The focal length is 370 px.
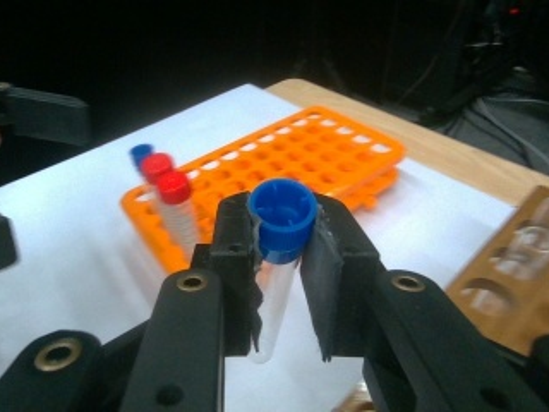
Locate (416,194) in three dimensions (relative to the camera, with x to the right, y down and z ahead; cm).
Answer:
(13.7, -1.1, 37.8)

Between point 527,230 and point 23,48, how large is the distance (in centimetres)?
84.4

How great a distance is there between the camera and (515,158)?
1.467m

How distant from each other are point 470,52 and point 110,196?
1587mm

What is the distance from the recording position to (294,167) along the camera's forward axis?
339mm

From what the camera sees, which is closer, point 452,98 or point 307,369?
point 307,369

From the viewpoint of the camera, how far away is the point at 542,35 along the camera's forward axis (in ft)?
5.460

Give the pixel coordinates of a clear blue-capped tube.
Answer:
(277,249)

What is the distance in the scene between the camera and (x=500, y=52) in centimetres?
166.2

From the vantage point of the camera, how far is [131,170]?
43.0 cm

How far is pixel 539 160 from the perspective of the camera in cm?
144.8

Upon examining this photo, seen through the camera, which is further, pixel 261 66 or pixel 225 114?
pixel 261 66

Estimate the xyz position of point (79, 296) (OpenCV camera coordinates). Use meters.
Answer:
(-0.164, 0.076, 0.300)

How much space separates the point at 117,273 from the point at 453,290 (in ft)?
0.846

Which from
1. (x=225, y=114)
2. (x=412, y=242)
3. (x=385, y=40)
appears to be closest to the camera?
(x=412, y=242)

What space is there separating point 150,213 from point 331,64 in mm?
1434

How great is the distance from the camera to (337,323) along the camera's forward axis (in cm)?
7.9

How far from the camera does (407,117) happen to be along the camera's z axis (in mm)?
1622
